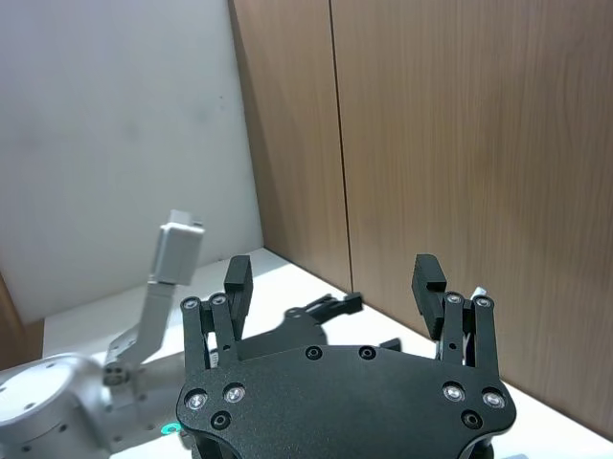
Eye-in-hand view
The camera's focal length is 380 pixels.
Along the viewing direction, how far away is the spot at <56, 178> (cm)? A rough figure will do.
Approximately 73 cm.
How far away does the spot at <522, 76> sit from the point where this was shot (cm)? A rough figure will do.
It's 35 cm away.
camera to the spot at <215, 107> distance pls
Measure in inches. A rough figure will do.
34 in from the camera.
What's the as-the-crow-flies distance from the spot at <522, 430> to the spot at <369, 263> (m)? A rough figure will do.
roughly 0.31 m
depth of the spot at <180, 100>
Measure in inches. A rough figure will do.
Maybe 32 in.
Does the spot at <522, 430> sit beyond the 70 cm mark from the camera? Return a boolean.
False
